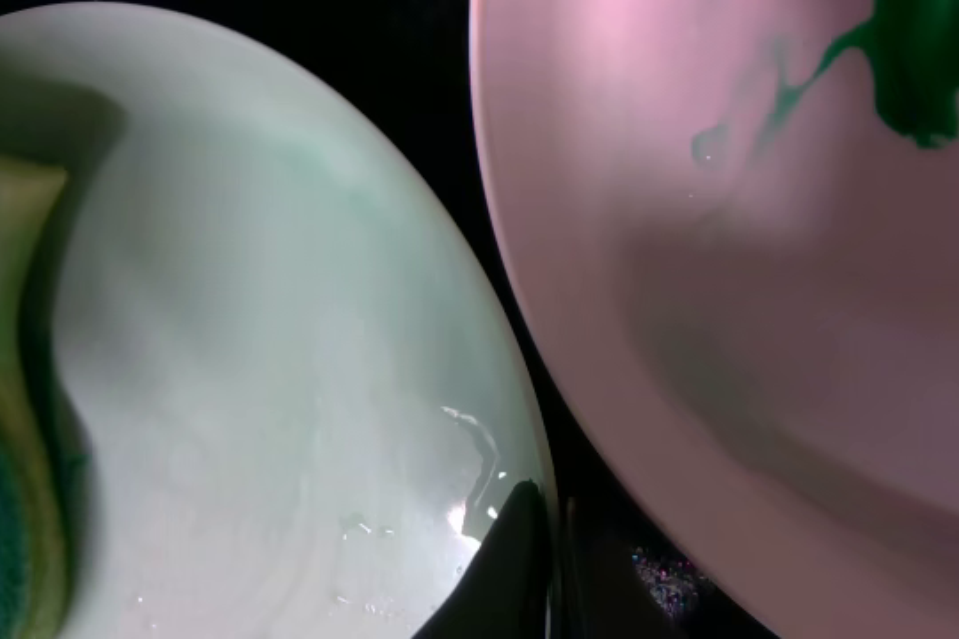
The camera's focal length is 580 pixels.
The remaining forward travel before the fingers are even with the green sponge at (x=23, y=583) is 1.6cm.
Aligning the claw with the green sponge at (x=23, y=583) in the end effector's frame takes 11.2cm left and 3.3cm down.
